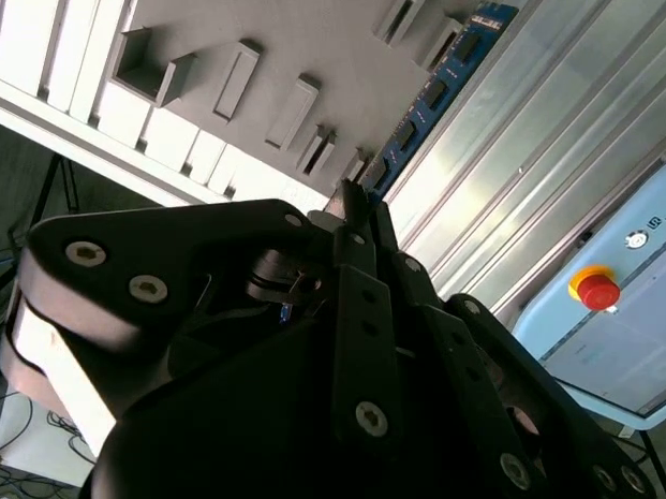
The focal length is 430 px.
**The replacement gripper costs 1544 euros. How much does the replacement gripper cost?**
1544 euros

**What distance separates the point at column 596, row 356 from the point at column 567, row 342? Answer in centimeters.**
4 centimeters

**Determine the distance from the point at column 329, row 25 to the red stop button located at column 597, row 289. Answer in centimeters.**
29 centimeters

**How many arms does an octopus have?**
Eight

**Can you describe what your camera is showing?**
My black gripper is at a blue circuit board beside a grey plate with raised slots, on a ridged metal surface, with a light blue control panel at the right.

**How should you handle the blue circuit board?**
Grip it gently by its edges, without squeezing the chips or bending it.

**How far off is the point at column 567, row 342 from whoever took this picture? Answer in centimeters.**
40 centimeters

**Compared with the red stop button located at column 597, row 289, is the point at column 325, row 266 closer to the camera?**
yes

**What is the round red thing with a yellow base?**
An emergency stop button

